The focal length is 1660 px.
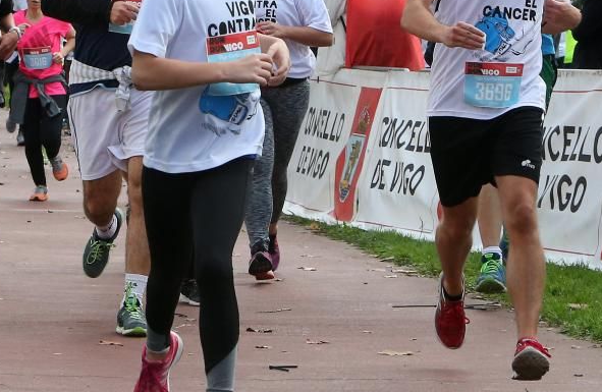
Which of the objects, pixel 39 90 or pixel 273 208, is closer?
pixel 273 208

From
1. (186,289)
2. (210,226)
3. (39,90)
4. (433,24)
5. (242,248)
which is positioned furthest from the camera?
(39,90)

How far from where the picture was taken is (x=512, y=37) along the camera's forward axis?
7166mm

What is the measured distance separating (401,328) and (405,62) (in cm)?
664

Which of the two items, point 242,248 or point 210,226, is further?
point 242,248

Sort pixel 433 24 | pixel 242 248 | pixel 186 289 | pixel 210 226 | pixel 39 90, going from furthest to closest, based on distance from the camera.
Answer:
pixel 39 90
pixel 242 248
pixel 186 289
pixel 433 24
pixel 210 226

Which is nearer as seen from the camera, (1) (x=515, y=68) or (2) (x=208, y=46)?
(2) (x=208, y=46)

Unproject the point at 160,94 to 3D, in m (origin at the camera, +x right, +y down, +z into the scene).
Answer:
(-0.48, -0.35, 5.65)

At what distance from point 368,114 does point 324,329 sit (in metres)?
5.43

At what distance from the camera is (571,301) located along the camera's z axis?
915cm

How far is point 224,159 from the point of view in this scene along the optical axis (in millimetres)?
5506

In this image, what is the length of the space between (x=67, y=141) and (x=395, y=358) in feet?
56.0

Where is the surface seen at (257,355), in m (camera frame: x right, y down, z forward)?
(-0.20, 0.74, 7.67)

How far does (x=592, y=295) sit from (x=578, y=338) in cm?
95

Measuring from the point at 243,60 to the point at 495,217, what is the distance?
13.7 feet

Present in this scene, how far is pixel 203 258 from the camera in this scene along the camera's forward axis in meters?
5.42

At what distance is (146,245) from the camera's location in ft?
25.9

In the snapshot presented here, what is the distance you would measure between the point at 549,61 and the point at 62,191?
8355 millimetres

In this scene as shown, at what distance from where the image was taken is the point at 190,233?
573 centimetres

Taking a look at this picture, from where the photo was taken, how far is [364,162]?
13.6 m

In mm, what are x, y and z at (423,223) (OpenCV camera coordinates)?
(918, 206, 12532)

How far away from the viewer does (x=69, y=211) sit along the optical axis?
14.8 m

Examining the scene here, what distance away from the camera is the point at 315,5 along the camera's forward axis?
32.3 feet
